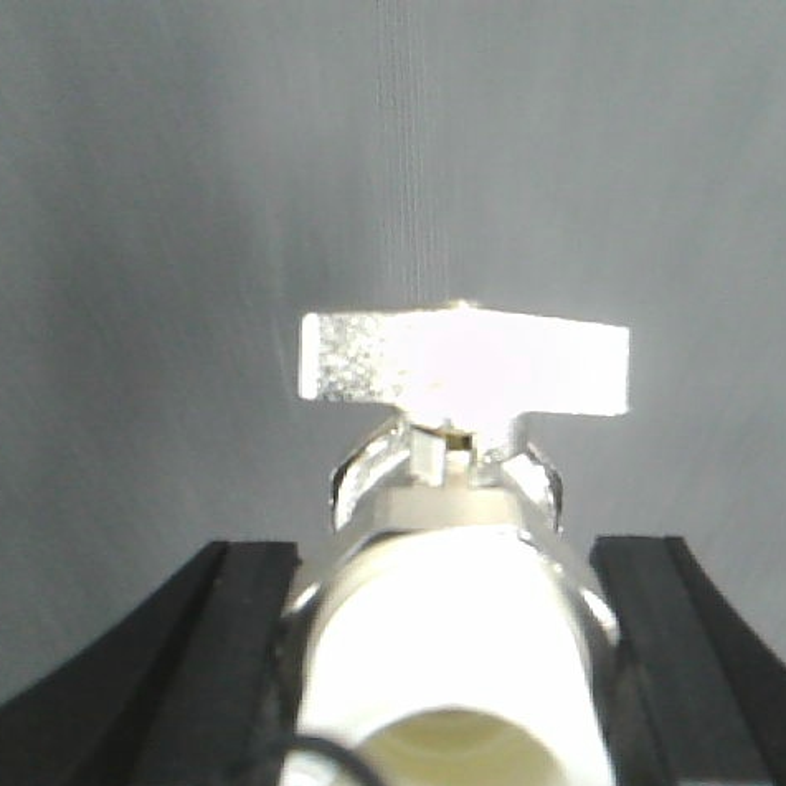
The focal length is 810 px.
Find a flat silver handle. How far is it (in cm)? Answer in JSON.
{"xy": [464, 360], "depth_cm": 11.5}
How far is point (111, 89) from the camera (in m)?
0.282
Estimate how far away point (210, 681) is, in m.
0.087
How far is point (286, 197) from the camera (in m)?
0.278
